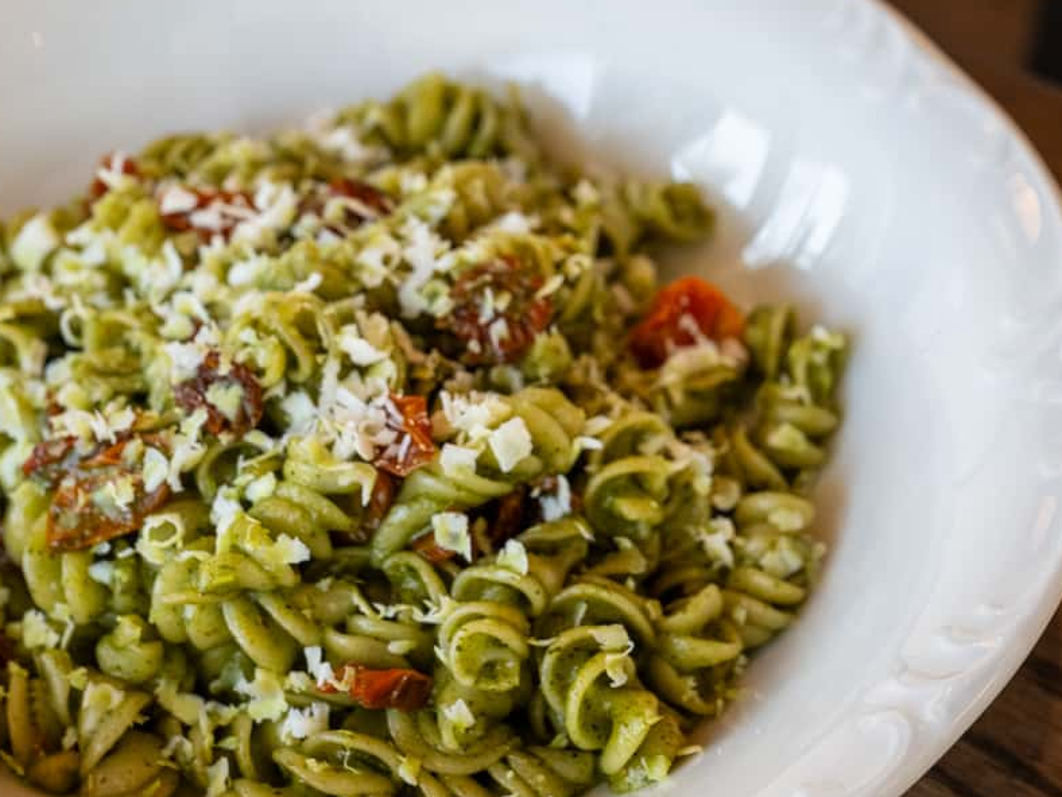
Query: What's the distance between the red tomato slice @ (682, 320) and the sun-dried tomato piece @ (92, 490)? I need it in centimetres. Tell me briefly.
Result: I get 10.9 cm.
